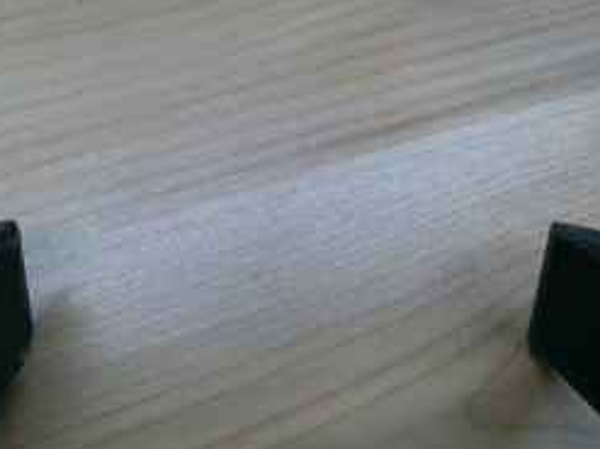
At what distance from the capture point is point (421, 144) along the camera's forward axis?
12.4 cm

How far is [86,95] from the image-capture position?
0.120 meters

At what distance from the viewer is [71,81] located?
12.1 cm

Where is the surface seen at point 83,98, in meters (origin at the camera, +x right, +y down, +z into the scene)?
(-0.051, -0.030, 0.119)

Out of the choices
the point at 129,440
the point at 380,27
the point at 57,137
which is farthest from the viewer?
the point at 380,27

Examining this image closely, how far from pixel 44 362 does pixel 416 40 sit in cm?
11.5

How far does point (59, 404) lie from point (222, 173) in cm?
5.7

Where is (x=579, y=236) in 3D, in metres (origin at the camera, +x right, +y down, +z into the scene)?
(0.040, 0.002, 0.083)

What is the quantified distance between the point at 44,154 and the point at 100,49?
0.105 ft

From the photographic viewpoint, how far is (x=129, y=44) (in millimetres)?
127

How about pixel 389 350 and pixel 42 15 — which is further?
pixel 42 15

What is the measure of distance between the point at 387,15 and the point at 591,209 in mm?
67

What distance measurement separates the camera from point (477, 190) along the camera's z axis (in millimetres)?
121

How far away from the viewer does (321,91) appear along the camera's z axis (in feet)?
0.419

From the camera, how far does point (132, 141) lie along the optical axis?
116 mm

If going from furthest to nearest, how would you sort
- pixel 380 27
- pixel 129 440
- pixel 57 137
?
pixel 380 27 → pixel 57 137 → pixel 129 440

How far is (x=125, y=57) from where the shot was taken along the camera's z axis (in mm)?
126

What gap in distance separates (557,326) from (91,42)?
11.7 centimetres

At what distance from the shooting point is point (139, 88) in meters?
0.122

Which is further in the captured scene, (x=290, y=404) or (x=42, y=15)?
(x=42, y=15)

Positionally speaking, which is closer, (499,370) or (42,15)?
(499,370)

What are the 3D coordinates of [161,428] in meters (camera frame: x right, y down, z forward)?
(-0.025, 0.037, 0.093)
